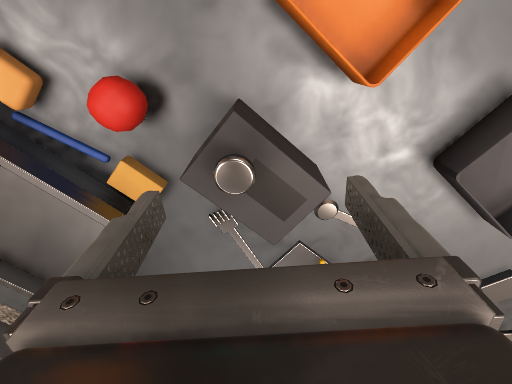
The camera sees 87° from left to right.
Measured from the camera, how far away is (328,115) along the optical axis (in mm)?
320

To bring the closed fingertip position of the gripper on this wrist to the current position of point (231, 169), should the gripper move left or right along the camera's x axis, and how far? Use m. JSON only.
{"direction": "left", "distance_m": 0.020}

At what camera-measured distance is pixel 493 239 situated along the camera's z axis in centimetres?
40.1

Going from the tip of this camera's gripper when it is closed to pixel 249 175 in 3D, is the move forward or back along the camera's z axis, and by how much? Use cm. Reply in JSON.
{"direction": "forward", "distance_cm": 7.3}

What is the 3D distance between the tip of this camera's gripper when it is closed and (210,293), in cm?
9.8

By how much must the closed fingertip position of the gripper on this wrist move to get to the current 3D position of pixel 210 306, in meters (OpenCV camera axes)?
(-0.010, 0.025, -0.098)

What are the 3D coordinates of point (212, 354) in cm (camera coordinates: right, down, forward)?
(-0.9, 3.3, 5.4)

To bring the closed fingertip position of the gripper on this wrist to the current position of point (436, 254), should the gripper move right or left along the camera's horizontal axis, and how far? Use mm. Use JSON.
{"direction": "right", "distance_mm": 64}

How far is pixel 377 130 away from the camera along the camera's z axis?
1.077 feet

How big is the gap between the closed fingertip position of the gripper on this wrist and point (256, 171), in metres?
0.11

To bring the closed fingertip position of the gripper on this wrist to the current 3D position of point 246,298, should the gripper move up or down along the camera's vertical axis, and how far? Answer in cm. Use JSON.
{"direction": "down", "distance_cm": 2.3}

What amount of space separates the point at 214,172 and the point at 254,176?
3.5cm

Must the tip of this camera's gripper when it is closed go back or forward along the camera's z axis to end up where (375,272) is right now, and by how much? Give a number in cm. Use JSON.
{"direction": "back", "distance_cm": 9.2}

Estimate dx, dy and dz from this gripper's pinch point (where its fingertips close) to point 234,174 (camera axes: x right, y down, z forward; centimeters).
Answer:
(-1.7, -1.9, 7.2)

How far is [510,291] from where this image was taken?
16.94 inches

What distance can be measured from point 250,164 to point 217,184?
3.5 cm

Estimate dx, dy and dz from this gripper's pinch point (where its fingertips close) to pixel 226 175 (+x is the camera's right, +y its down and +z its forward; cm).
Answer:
(-2.4, -1.8, 7.3)

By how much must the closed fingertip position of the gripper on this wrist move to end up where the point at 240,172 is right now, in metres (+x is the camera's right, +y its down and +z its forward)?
(-0.012, -0.021, 0.071)

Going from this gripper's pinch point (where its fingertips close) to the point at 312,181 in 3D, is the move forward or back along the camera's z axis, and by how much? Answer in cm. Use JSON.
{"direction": "forward", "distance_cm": 10.8}

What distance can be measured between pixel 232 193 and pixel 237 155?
0.115ft
